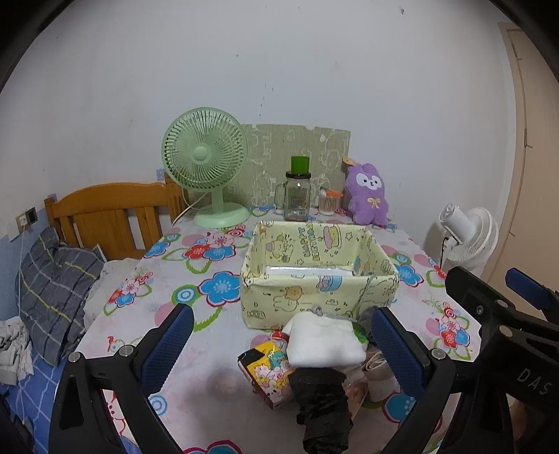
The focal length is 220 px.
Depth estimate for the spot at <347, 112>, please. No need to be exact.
Approximately 60 centimeters

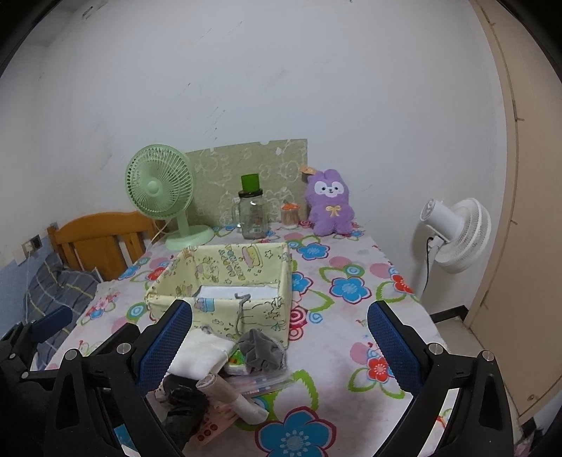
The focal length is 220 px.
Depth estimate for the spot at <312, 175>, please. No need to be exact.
Approximately 67 centimeters

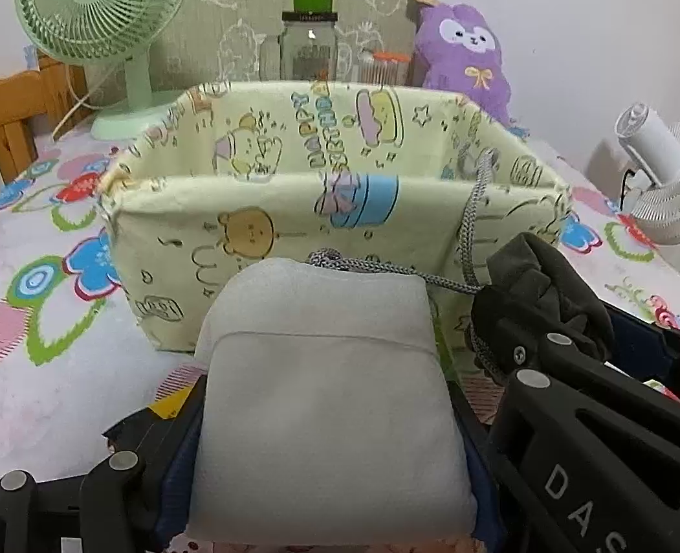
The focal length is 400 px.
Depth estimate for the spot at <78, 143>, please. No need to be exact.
Approximately 43 centimeters

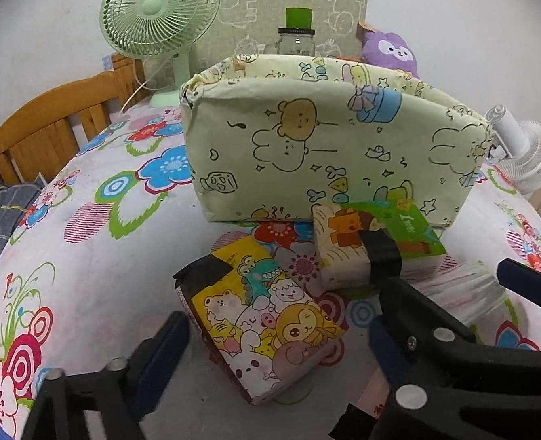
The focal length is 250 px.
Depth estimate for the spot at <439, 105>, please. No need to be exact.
Approximately 11 centimeters

